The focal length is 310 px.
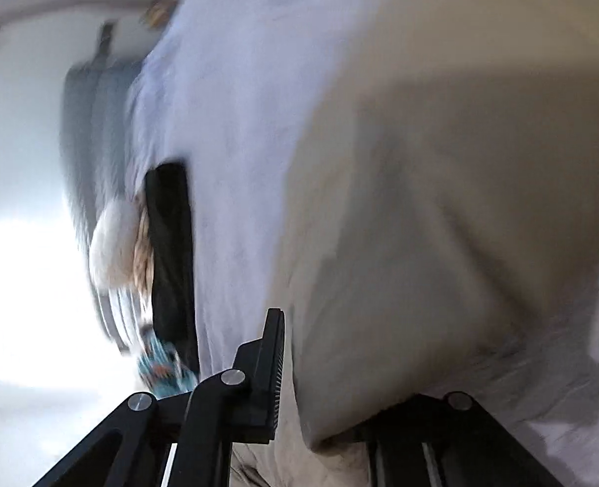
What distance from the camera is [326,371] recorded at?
0.292 feet

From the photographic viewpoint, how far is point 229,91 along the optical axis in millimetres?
316

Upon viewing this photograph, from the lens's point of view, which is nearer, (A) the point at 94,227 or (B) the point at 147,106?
(B) the point at 147,106

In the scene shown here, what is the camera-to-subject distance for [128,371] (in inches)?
75.92

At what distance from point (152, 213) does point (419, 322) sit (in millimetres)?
679

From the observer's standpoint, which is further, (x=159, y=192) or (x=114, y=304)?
(x=114, y=304)

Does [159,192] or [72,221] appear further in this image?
[72,221]

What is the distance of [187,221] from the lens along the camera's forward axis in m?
0.536

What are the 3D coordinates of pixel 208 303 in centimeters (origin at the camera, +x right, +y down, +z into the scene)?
(-15.0, 9.9, 48.5)

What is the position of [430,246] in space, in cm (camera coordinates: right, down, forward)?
(3.7, 0.1, 8.2)

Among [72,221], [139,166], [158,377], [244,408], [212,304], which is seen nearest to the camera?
[244,408]

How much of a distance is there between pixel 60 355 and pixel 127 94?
183.2cm

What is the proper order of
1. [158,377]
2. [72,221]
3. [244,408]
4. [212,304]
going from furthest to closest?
[72,221], [158,377], [212,304], [244,408]

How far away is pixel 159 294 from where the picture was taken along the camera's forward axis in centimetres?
66.0

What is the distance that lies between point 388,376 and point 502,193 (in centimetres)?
6.1

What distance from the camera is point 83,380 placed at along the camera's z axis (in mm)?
1760

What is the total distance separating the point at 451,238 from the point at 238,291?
0.984 feet

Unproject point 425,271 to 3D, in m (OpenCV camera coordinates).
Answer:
(0.035, 0.008, 0.081)

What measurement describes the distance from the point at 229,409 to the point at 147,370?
0.961 metres

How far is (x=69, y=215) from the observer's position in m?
1.344

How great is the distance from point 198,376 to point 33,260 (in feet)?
5.223

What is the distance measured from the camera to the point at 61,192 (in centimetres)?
133.4

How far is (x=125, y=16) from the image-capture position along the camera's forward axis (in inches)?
46.92
